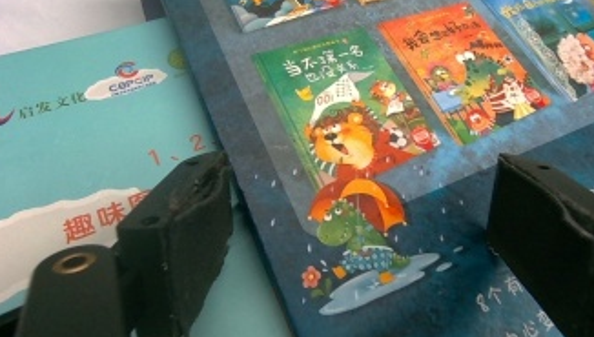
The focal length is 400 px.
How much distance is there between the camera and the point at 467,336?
2.97 inches

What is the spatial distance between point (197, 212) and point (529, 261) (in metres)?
0.059

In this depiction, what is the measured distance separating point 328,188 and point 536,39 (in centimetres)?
8.1

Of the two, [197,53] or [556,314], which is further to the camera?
[197,53]

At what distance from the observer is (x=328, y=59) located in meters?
0.103

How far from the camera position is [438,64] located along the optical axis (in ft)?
0.341

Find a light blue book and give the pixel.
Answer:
[46,164]

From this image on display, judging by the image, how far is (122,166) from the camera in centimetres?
9.9

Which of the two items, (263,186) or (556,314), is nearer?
(556,314)

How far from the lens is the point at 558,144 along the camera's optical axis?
9.4 centimetres

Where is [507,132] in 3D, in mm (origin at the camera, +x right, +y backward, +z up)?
(53, -95, 9)

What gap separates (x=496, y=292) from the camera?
0.079 m

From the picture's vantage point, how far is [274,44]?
0.104 meters

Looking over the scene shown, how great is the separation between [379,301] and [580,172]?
2.36 inches

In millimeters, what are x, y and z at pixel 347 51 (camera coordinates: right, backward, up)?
(14, -104, 31)

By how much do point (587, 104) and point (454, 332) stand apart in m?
0.073

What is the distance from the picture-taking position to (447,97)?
9.9 cm
